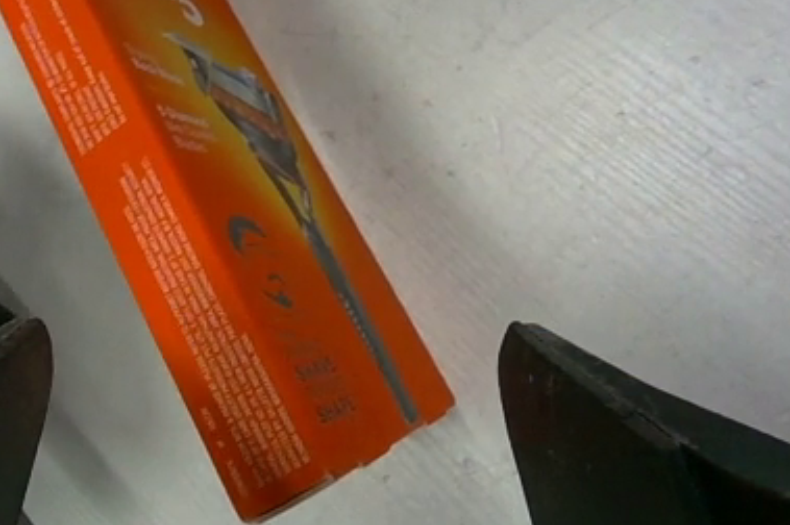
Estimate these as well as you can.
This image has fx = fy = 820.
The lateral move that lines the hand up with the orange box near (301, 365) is 0.009 metres to the right.
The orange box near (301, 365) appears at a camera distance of 0.177 metres.
